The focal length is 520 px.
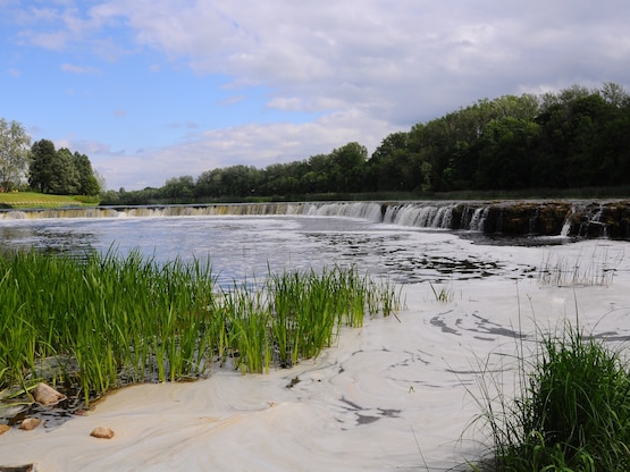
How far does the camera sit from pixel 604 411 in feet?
7.87

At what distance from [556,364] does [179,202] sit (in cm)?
7876

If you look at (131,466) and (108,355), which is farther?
(108,355)

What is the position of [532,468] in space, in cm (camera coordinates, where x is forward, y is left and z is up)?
(219, -94, -100)

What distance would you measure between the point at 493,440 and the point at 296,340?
2.34 meters

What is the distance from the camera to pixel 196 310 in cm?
524

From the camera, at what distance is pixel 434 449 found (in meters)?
3.05

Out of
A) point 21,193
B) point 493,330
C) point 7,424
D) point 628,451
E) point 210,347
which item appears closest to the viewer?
point 628,451

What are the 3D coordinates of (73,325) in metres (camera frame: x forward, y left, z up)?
(4.81, 2.23, -0.82)

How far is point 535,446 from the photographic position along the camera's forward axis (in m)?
2.24

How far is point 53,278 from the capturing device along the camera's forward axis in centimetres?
558

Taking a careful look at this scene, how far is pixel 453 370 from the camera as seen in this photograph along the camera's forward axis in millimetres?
4697

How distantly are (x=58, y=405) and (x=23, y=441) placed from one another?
63cm

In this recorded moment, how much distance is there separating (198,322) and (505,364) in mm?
2828

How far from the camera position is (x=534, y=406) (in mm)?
2563

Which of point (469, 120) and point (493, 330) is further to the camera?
point (469, 120)

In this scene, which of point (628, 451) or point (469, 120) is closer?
point (628, 451)

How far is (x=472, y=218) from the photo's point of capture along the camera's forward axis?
1017 inches

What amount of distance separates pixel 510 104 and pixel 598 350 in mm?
83454

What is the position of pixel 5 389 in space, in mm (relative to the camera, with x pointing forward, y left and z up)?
(4305, 2553, -1268)

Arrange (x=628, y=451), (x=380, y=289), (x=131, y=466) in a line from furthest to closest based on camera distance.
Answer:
(x=380, y=289), (x=131, y=466), (x=628, y=451)

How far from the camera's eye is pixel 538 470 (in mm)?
2296

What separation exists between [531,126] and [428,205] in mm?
35814
